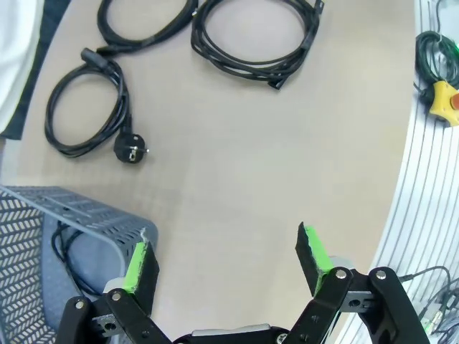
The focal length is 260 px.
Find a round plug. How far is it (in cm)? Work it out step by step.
Pixel: (129, 147)
Opposite edges: (119, 159), (140, 135)
Size in the image = √((140 − 119)² + (159 − 135)²) = 32 px
True size ≈ 4.0 cm
Depth = focal length × true size ÷ size in the image = 260 × 4.0 ÷ 32 = 32.5 cm
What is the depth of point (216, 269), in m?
0.33
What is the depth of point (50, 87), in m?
0.34
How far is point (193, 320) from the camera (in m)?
0.34
